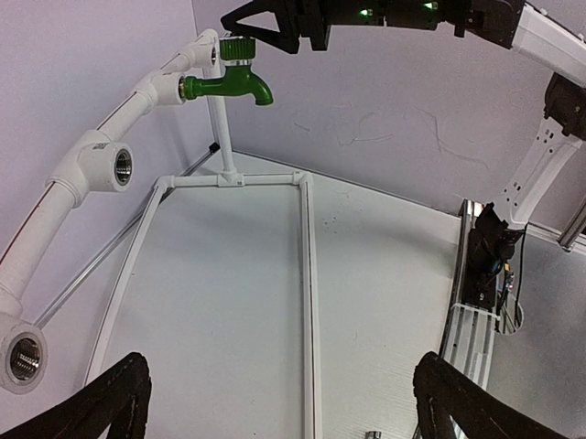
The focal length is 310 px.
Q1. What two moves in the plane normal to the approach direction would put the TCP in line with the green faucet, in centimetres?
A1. Move 4.8 centimeters to the left and 8.1 centimeters up to align with the green faucet.

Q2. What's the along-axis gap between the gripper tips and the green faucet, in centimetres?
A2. Looks like 26.6 centimeters.

